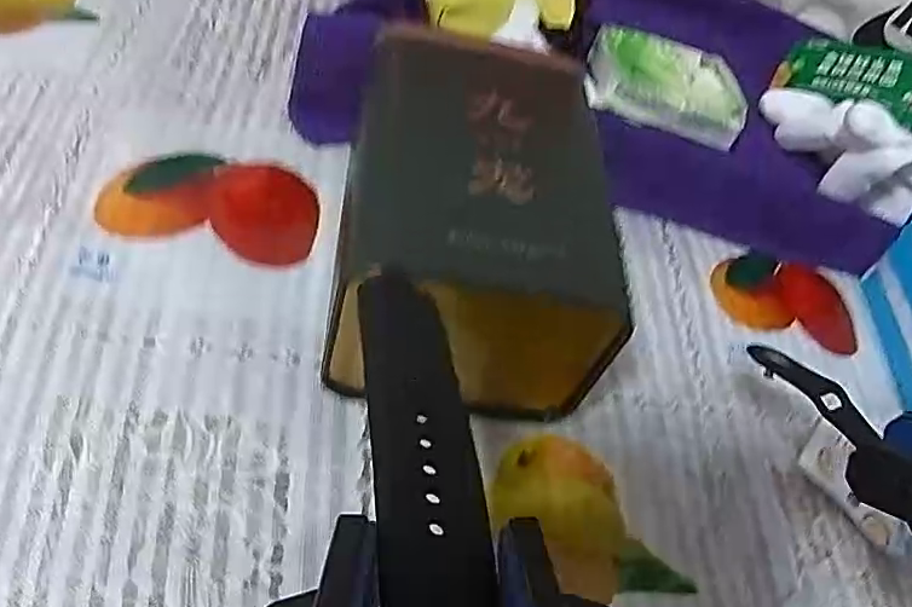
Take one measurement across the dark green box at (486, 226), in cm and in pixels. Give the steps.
Actual size ≈ 7.8 cm
Edge pixels: (344, 204), (622, 248)
Apparent size = √((622 - 344)² + (248 - 204)²) = 281 px
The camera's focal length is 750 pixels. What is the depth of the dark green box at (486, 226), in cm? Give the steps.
Distance = focal length · actual size / apparent size = 750 · 7.8 / 281 = 20.8 cm
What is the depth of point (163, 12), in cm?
31.9
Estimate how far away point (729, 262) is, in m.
0.309
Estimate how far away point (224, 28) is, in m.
0.321
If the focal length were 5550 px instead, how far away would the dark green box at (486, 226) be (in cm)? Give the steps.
Distance = focal length · actual size / apparent size = 5550 · 7.8 / 281 = 154.1 cm
